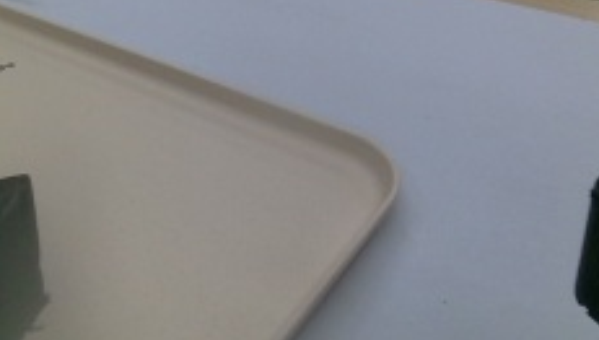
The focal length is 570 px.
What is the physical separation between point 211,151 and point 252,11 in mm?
168

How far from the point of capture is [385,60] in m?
0.35

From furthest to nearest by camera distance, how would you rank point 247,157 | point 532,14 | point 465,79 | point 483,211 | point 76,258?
point 532,14, point 465,79, point 247,157, point 483,211, point 76,258

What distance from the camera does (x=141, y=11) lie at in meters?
0.40

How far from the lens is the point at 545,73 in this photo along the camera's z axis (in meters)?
0.34

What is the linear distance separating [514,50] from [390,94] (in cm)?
10.1

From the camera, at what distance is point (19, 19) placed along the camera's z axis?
1.205ft

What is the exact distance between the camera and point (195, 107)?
298mm

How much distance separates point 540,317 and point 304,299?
84 mm

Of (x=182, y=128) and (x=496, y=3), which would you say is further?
(x=496, y=3)

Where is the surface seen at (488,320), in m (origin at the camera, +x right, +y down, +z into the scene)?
(0.066, 0.052, 0.203)

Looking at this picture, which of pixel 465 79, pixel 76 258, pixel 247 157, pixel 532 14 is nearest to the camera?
pixel 76 258

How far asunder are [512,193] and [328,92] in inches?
4.47

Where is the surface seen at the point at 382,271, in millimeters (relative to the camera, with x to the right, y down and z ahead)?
(31, 38, 218)

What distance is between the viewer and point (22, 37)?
35.7 centimetres

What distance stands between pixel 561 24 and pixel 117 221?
0.32m

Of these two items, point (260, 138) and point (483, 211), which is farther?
point (260, 138)

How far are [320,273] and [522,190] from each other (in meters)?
0.10

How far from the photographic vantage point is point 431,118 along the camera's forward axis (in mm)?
301

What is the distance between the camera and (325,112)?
0.989 ft

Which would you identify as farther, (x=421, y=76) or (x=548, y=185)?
(x=421, y=76)

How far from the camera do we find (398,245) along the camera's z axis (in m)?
0.23

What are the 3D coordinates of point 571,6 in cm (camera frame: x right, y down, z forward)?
(22.3, -13.5, 47.7)
